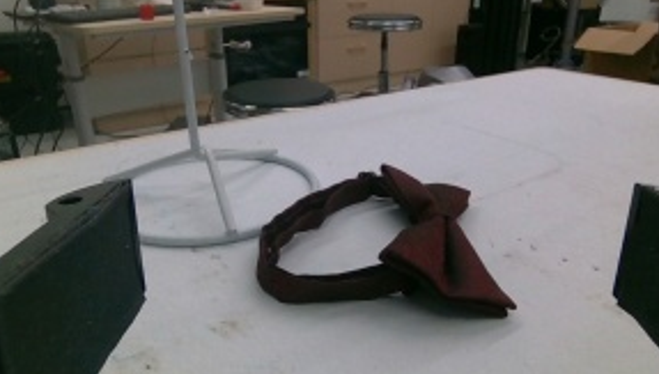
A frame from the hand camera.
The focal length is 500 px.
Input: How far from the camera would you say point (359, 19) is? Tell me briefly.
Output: It's 2131 mm away.
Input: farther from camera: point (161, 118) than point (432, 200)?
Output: Yep.
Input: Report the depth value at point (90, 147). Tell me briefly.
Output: Roughly 407 mm from the viewpoint.
